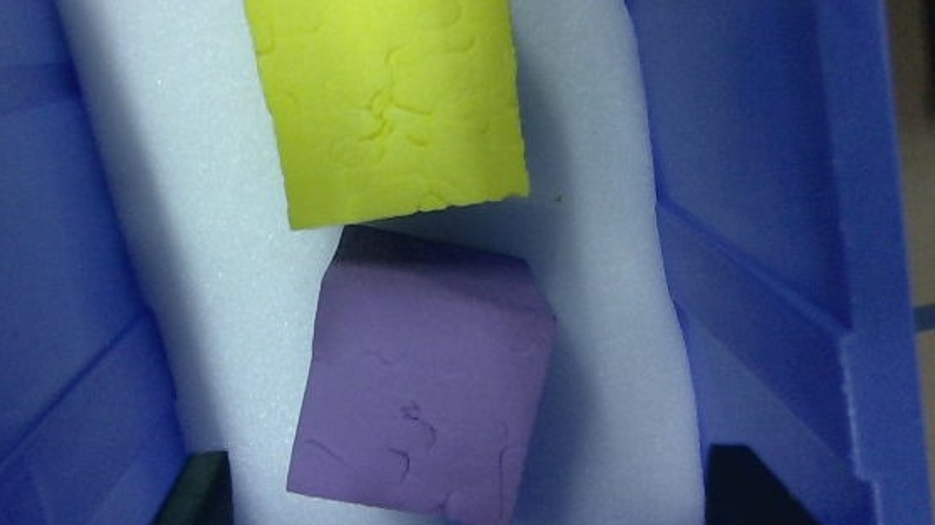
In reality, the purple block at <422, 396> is 5.9 centimetres wide.
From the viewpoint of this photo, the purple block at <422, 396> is 19.7 centimetres away.
